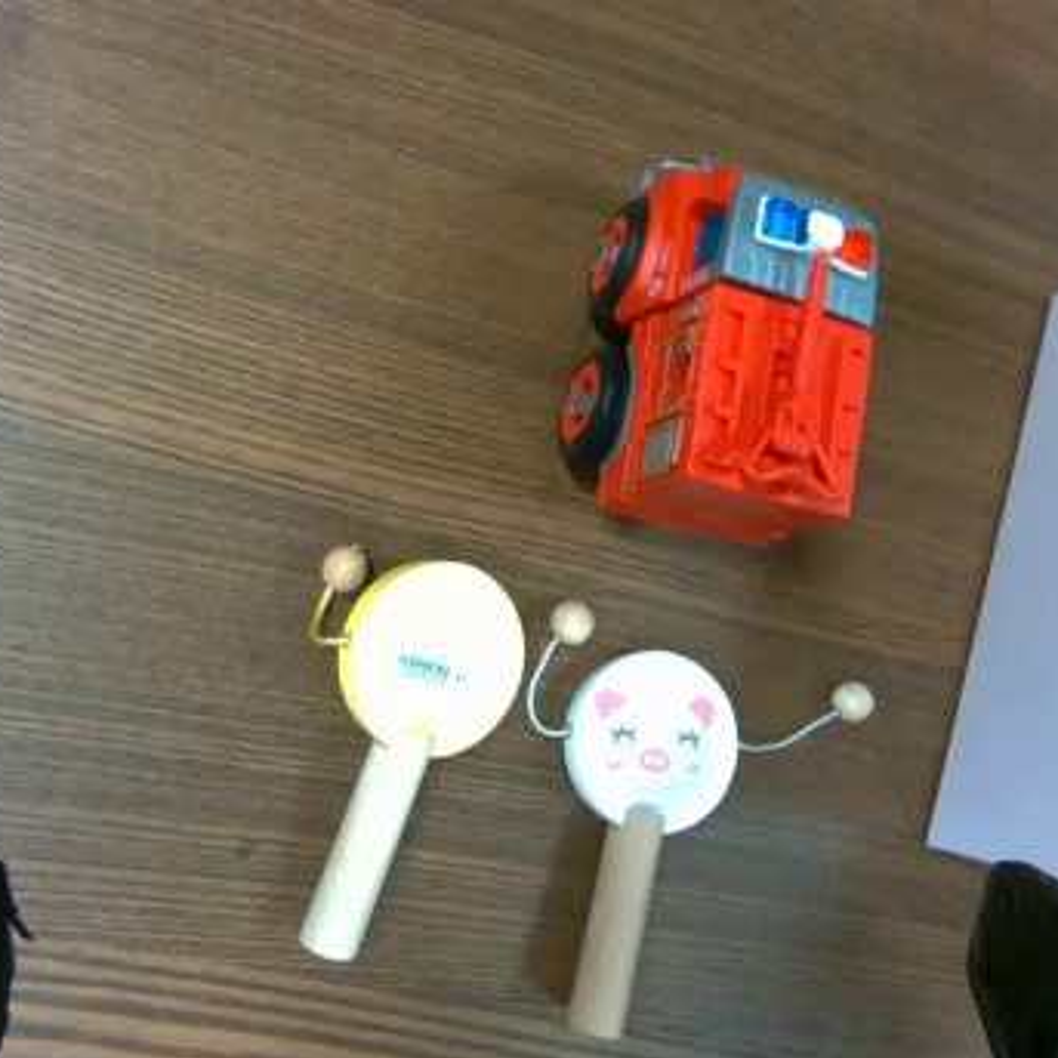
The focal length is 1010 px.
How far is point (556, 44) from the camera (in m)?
0.296
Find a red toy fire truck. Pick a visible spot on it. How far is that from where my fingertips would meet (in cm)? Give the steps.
Where the fingertips would meet: pixel (488, 913), depth ≈ 9.5 cm
Red toy fire truck: pixel (714, 417), depth ≈ 22.4 cm
Ahead = object depth − fingertip depth = 22.4 − 9.5 = 12.9 cm
Right of the fingertips ≈ 4.9 cm
Down from the fingertips ≈ -6.5 cm
Distance = √(ahead² + right² + down²) = √(12.9² + 4.9² + (-6.5)²) = 15.3 cm
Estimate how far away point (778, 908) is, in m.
0.293
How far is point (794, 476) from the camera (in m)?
0.228
